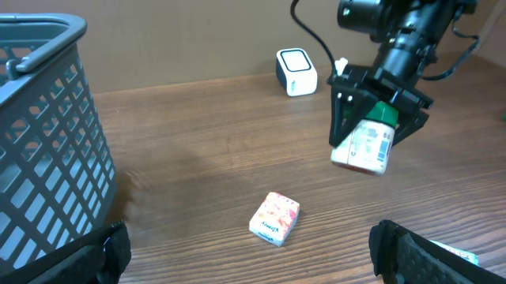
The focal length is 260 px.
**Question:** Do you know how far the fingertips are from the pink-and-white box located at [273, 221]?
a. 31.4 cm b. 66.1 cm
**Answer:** a.

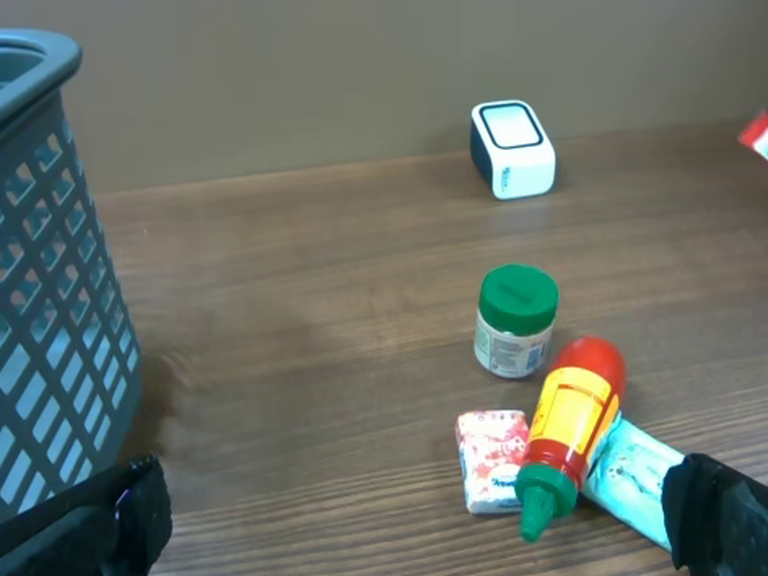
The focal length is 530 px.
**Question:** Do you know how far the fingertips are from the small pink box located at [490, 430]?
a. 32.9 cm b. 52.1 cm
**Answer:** a.

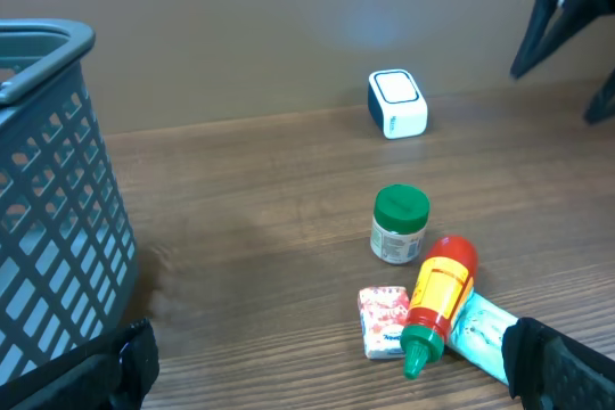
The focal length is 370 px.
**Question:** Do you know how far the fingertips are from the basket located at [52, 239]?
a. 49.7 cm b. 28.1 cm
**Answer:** b.

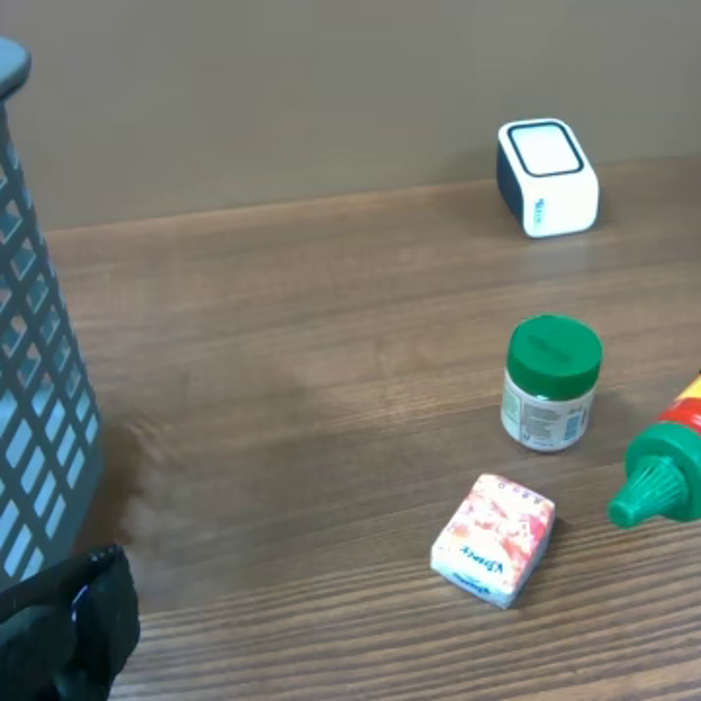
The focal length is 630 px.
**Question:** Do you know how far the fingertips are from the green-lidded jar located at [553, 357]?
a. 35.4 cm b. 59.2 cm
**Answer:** a.

